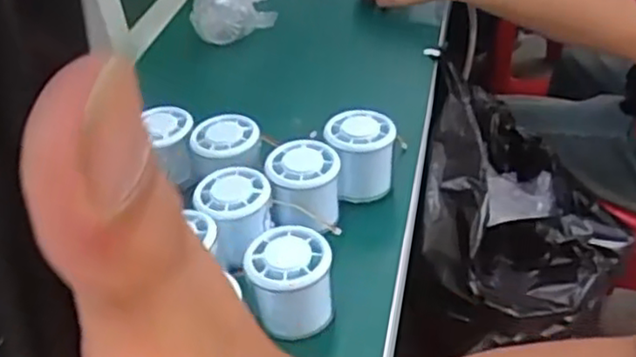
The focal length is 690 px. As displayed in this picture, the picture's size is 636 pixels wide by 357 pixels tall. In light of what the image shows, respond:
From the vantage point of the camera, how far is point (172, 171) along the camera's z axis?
0.581 metres

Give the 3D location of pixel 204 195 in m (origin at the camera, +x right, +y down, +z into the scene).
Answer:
(-0.084, 0.013, 0.503)

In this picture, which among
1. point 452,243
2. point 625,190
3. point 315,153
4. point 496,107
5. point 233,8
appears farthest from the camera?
point 496,107

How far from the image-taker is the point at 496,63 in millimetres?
1972

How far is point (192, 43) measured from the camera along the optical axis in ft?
2.600

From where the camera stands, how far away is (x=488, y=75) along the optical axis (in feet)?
6.609

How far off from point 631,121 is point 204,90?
54.7cm

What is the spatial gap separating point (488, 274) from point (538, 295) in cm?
5.4

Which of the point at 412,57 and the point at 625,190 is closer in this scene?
the point at 412,57

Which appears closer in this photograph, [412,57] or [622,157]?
[412,57]

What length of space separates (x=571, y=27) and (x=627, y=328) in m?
0.954

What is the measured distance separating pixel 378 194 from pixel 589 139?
0.473 meters

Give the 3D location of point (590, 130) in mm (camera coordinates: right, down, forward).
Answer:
(364, -65, 927)

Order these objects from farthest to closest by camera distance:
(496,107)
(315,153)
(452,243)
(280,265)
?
(496,107), (452,243), (315,153), (280,265)

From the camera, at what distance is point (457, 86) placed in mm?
702

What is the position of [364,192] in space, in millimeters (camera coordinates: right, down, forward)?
(37, 12, 557)

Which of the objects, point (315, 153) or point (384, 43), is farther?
point (384, 43)

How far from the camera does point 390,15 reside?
0.839 meters

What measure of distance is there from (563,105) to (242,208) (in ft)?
2.188

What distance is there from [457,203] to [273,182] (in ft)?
0.852

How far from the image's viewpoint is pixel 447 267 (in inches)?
27.11

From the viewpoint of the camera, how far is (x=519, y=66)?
1.964 metres

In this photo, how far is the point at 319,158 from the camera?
52.6 centimetres
